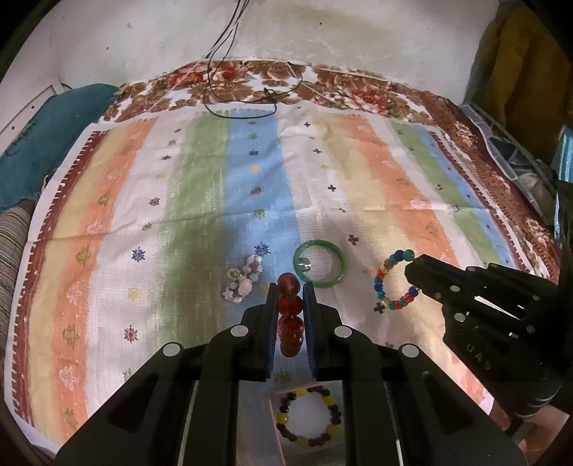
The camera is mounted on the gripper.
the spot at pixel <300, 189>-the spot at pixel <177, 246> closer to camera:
The spot at pixel <177, 246>.
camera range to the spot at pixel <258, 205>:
352 mm.
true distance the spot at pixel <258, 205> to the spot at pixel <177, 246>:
143 mm.
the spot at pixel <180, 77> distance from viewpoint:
589 mm.
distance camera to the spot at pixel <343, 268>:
304 mm.
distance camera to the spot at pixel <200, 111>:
515 mm.
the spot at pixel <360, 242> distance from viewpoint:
333 mm.
